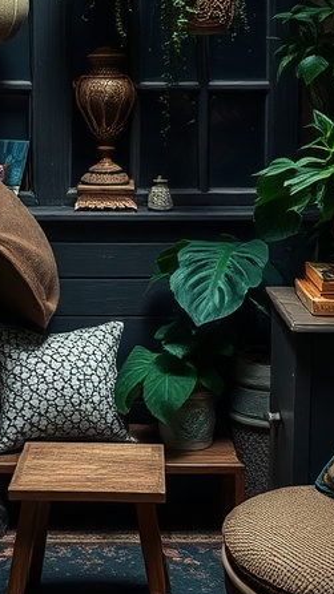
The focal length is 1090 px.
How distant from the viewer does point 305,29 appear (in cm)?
292

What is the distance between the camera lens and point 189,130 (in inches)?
145

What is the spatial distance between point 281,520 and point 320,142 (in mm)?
921

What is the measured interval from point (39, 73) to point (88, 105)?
9.4 inches

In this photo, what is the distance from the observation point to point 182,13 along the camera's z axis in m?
3.32

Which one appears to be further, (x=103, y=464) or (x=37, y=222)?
(x=37, y=222)

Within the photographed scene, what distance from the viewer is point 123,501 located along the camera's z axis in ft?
8.98

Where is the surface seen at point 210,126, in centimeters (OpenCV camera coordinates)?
(15, -58, 368)

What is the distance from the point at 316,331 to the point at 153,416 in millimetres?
959

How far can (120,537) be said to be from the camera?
3.52 metres

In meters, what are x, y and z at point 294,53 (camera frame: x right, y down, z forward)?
(0.34, -0.65, 2.90)

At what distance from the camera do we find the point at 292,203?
9.42ft

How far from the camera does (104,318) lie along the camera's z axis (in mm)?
3661

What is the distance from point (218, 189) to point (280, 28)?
0.58 meters

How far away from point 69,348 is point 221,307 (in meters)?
0.52

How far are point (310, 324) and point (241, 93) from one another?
4.04 ft

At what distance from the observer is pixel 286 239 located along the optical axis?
370cm

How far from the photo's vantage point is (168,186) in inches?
144

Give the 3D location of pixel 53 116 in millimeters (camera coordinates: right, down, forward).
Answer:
(-377, -604, 3607)

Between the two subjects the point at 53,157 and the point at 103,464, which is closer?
the point at 103,464
